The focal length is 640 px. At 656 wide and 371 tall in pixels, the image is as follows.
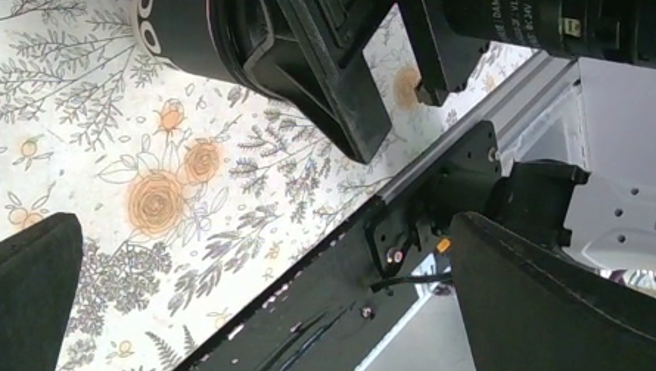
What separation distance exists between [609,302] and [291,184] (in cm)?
38.8

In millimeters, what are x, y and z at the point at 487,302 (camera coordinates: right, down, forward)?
(31, 23, 130)

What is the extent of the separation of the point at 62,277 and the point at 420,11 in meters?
0.133

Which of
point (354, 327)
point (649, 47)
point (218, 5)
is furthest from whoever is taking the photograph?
point (354, 327)

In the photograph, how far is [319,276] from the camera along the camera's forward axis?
20.10 inches

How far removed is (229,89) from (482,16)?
24.5 centimetres

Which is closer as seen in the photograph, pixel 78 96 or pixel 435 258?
pixel 78 96

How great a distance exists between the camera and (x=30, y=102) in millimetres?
325

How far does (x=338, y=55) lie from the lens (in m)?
0.199

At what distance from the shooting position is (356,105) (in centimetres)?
22.3

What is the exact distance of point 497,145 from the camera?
0.681 metres

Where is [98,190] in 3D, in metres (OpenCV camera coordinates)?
(-0.135, 0.003, 0.362)

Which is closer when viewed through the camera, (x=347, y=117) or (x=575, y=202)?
(x=347, y=117)

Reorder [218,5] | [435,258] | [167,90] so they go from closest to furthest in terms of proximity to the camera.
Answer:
[218,5] → [167,90] → [435,258]

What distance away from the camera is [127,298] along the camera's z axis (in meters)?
0.388

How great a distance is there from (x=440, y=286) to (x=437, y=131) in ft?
0.503

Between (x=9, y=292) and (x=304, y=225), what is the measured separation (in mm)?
388

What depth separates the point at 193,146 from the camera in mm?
406

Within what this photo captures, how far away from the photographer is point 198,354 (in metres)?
0.439

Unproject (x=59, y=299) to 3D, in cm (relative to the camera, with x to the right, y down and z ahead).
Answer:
(-5.7, 2.4, 13.1)

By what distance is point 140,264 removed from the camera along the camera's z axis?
0.391 metres

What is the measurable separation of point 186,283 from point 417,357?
0.294 metres

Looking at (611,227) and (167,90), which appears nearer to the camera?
(167,90)
